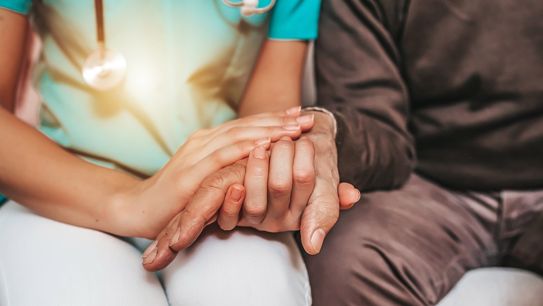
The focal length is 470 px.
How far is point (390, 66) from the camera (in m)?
0.55
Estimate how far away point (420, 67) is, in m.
0.55
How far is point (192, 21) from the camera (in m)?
0.48
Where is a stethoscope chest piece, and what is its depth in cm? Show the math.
Pixel: (104, 69)
Endpoints: (83, 79), (124, 58)
Apparent size = sqrt((124 - 83)^2 + (79 - 58)^2) = 46 px
Physical size ≈ 4.5 cm
Depth = focal length * physical size / apparent size = 470 * 4.5 / 46 = 46.0 cm
